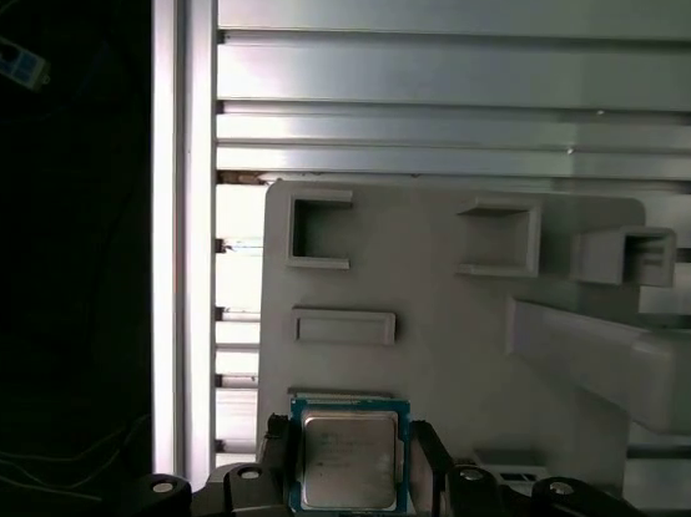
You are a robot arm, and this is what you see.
### What is the depth value of the grey holder tray at pixel (455, 335) in millimeters?
284 millimeters

### How far does the camera sit from the surface at (86, 396) in millimeters?
1109 millimeters

### Find the real distance, not the image one, between the ribbed aluminium table at pixel (455, 86) and the grey holder tray at pixel (455, 335). Use millimeters.
143 millimeters

### From this vantage point, how far off is the ribbed aluminium table at pixel (455, 86) in millimeters?
290 millimeters

### Okay, the cpu at pixel (349, 452) versus the surface at (410, 227): which one's closer to the camera?
The cpu at pixel (349, 452)

### Looking from the camera, how much further away is the surface at (56, 85) than the surface at (200, 379) in millimeters?
809 millimeters

### Would you say the surface at (550, 462) sits under 470 millimeters away from the camera?
Yes

### How far is the surface at (200, 379) located from the cpu at pixel (349, 452) in millimeters?
163 millimeters

